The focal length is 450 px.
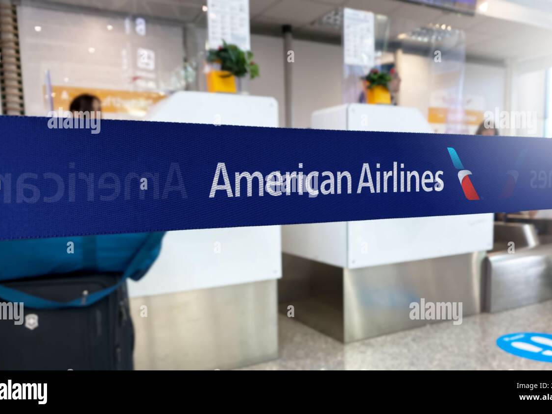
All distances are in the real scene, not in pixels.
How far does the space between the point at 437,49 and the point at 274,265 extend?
4236 mm

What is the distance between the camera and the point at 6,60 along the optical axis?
3900 mm

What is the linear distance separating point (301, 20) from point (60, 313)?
4260mm

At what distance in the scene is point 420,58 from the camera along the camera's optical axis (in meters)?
5.57

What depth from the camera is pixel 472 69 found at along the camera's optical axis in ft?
21.4

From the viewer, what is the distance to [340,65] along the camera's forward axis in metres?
5.62

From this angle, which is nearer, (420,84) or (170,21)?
(170,21)

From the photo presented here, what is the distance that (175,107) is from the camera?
83.8 inches

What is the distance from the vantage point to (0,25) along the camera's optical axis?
3.87 metres

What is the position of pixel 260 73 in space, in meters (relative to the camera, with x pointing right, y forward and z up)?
(-0.18, 5.09, 1.51)

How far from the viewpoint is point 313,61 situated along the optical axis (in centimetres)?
541

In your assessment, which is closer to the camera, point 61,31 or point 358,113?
point 358,113

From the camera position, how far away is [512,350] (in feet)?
8.13

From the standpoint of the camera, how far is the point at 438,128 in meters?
5.65

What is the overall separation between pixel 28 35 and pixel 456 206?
4.19 meters

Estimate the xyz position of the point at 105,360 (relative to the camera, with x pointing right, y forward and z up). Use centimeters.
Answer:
(-54, 145, -49)

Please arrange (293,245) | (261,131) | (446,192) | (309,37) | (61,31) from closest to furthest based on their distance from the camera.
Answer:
(261,131)
(446,192)
(293,245)
(61,31)
(309,37)

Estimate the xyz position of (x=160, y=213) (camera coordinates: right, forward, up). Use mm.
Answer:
(-152, 598, -9)

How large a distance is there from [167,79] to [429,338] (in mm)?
3359

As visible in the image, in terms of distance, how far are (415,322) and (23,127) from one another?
2.88 meters
